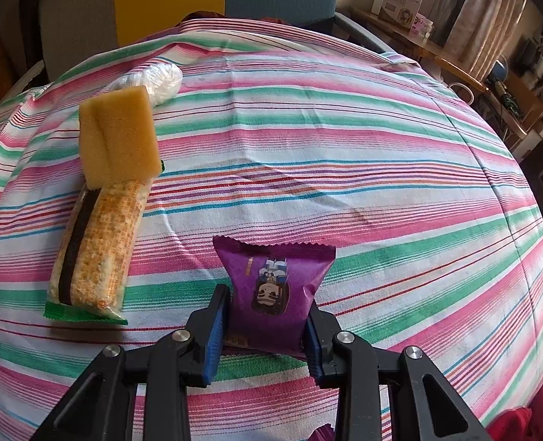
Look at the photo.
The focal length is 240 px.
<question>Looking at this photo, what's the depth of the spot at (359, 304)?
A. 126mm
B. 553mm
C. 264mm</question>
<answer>A</answer>
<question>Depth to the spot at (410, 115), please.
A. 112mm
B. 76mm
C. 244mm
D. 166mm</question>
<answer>C</answer>
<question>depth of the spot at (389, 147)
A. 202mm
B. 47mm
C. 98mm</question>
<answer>A</answer>
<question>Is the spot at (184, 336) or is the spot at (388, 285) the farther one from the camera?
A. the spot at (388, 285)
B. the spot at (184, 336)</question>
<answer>A</answer>
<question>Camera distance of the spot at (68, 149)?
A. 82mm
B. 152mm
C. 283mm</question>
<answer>B</answer>
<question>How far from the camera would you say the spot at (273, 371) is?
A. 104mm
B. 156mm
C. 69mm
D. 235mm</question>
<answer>A</answer>
